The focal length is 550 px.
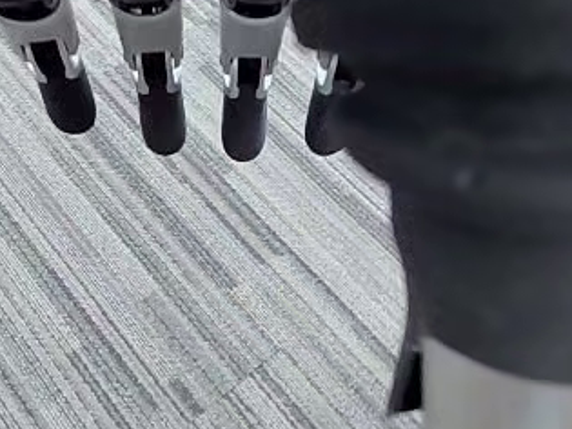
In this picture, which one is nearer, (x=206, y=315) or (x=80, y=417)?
(x=80, y=417)

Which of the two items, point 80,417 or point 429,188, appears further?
point 80,417

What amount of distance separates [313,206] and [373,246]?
9.4cm

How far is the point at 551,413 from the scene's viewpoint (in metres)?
0.062

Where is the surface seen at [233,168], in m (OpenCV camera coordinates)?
(-0.072, -0.063, 0.748)

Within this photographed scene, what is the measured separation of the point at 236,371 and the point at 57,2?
53.3 centimetres

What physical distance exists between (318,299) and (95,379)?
0.276m

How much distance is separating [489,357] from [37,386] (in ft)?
1.905

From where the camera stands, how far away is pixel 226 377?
1.950ft

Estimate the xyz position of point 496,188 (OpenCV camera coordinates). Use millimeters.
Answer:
(16, -2, 45)

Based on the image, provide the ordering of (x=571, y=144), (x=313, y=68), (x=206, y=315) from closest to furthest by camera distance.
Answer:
(x=571, y=144)
(x=206, y=315)
(x=313, y=68)

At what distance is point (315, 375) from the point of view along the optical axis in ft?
2.031

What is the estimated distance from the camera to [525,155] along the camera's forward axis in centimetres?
4.4

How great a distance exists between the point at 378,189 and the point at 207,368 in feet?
1.145

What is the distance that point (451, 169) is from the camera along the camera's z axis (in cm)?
4.7

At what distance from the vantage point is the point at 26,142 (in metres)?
0.697

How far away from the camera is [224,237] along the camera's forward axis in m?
0.688

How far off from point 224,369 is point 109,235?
0.706 feet

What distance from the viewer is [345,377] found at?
62.6 cm

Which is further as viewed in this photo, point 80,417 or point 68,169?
point 68,169

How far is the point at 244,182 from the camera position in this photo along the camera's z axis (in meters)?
0.738

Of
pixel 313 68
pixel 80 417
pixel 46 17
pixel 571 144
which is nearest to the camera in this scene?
pixel 571 144

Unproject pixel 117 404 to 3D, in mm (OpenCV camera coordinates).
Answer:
(-177, 199, 552)
